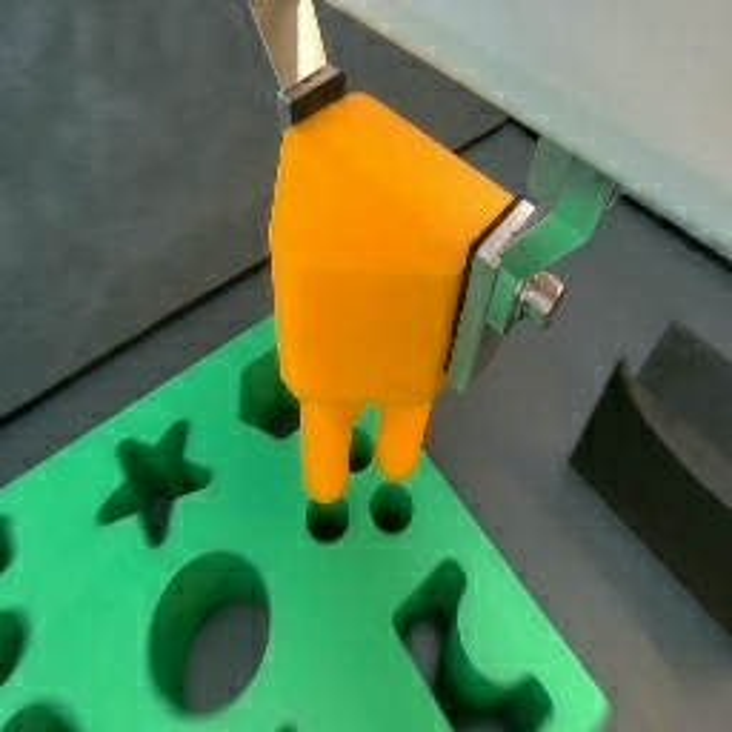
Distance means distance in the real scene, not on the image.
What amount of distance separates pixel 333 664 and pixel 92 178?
29.7 cm

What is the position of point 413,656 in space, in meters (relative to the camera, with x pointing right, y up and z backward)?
(0.029, -0.110, -0.228)

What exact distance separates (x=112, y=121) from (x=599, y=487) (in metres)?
0.382

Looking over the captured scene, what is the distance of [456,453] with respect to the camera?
29.4 cm

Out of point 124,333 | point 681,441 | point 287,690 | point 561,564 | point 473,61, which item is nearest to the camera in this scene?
point 473,61

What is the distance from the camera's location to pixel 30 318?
0.305 meters

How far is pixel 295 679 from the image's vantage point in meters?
0.183

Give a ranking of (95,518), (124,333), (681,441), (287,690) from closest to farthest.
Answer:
(287,690)
(95,518)
(681,441)
(124,333)

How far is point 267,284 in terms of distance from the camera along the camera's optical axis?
0.372 m

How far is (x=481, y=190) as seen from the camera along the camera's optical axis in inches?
4.83

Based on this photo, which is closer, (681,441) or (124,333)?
(681,441)

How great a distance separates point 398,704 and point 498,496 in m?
0.131

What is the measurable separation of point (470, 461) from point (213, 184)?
0.842 feet

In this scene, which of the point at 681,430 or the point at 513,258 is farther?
the point at 681,430

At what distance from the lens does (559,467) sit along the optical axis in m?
0.288

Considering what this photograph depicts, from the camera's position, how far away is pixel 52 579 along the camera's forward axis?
203mm

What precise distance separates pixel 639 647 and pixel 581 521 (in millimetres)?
56

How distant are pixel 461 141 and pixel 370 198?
16.33 inches

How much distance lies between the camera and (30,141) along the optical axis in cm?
29.8

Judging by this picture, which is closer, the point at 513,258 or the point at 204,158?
the point at 513,258

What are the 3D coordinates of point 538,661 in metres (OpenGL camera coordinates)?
(0.076, -0.092, -0.186)

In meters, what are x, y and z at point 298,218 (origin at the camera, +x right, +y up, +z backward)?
(-0.015, 0.029, -0.114)

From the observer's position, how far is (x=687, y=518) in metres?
0.234
